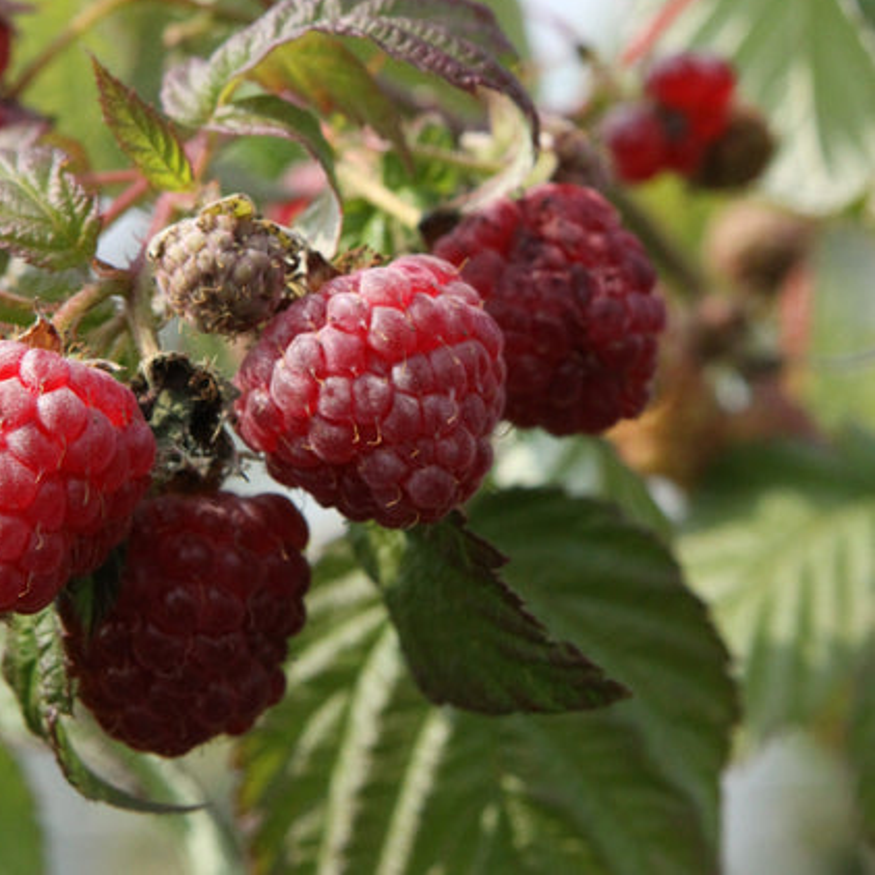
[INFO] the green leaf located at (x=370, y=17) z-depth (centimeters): 17.1
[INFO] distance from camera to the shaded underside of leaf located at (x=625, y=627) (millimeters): 217
